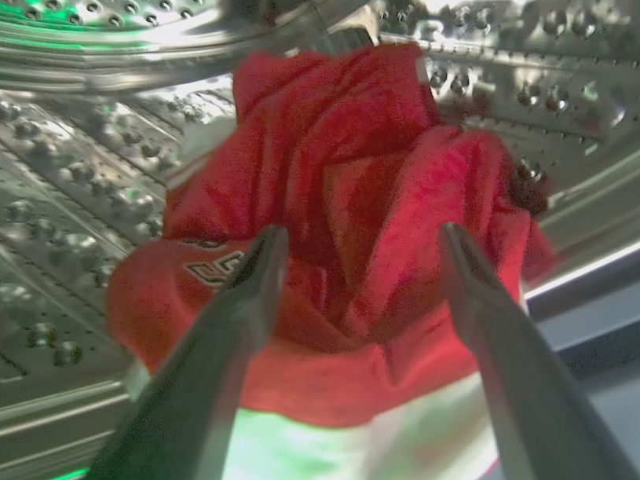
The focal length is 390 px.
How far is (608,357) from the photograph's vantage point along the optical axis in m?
0.120

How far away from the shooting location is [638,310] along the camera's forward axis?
4.50 inches

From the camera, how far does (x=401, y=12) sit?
0.954 ft

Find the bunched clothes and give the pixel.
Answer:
(340, 167)

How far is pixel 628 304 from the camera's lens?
11.6 cm

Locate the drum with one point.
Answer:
(27,177)

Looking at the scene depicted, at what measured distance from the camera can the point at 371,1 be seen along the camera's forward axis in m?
0.314
